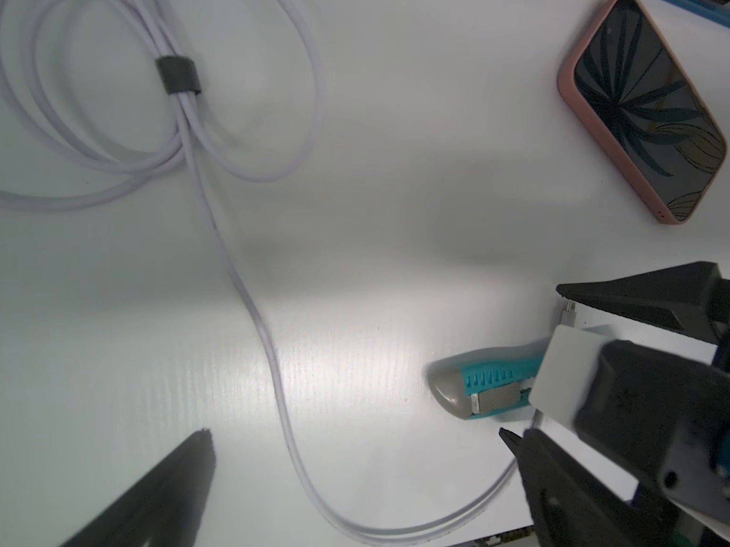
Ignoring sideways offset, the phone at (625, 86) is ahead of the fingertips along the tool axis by 17.2 cm.
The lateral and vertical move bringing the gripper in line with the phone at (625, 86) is 17.1 cm to the right and 9.1 cm up.
